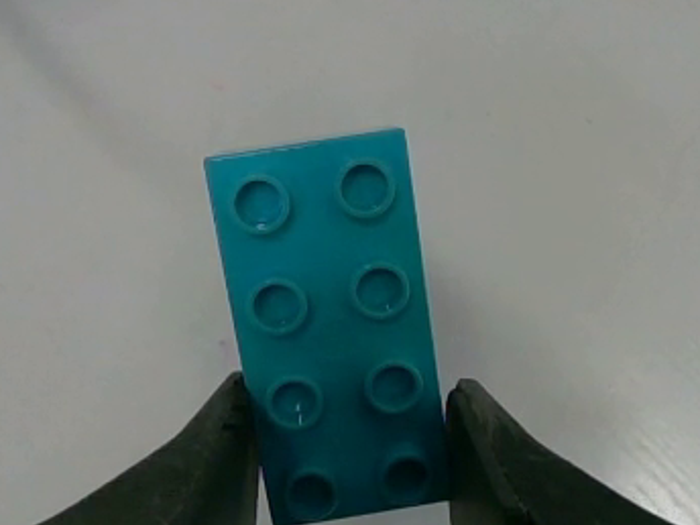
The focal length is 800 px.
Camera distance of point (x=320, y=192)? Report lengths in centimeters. 12.8
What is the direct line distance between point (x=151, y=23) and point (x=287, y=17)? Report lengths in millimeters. 63
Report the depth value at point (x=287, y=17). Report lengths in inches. 13.1
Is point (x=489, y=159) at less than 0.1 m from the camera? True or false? False
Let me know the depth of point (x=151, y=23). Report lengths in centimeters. 34.9
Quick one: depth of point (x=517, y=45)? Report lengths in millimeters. 304
